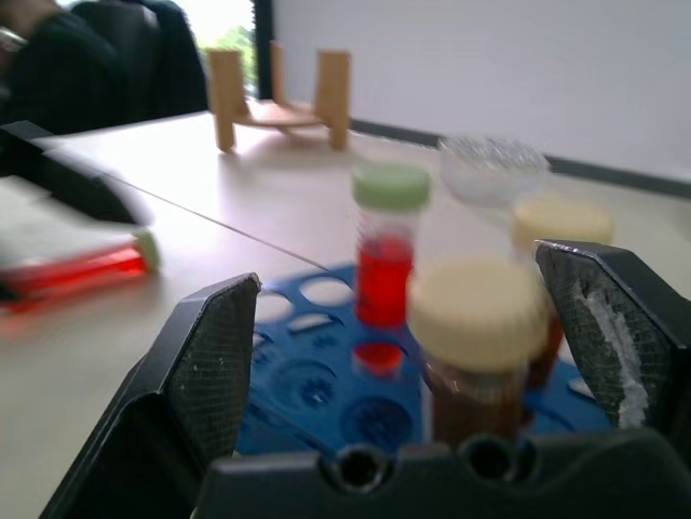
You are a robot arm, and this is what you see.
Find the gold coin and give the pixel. No gold coin in view, so I can't say.
In this picture, how far from the camera is the spot at pixel (213, 211)? 41.4 cm.
Which is the more faraway one, the spot at pixel (217, 212) or the loose red tube? The spot at pixel (217, 212).
